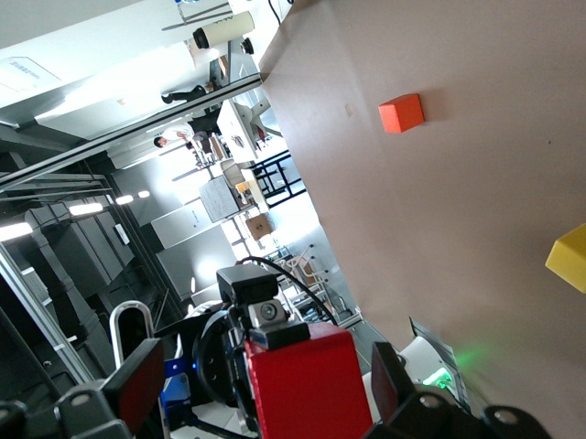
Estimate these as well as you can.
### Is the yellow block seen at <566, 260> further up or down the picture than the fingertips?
up

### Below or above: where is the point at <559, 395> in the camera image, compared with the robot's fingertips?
below

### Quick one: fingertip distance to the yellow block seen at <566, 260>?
39.4 centimeters

